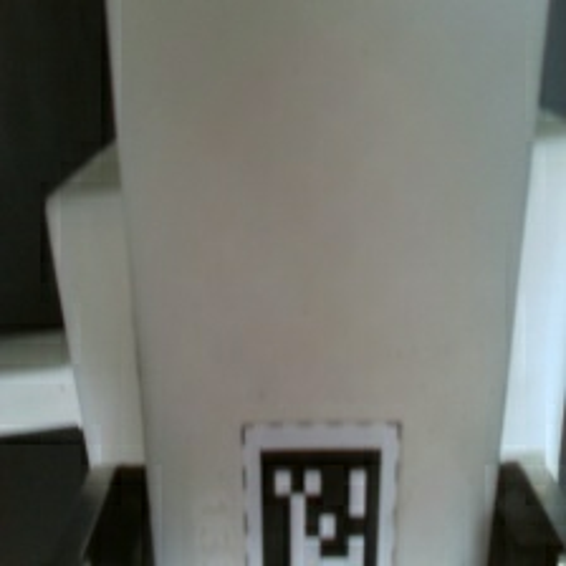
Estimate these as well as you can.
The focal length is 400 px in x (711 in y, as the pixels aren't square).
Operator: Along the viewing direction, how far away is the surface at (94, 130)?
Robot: The camera is 22.5 cm from the surface at (94, 130).
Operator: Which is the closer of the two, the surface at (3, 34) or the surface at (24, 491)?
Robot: Should be the surface at (3, 34).
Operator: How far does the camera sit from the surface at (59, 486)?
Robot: 27.0 cm, roughly.
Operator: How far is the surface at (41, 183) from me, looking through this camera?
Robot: About 23.2 cm.
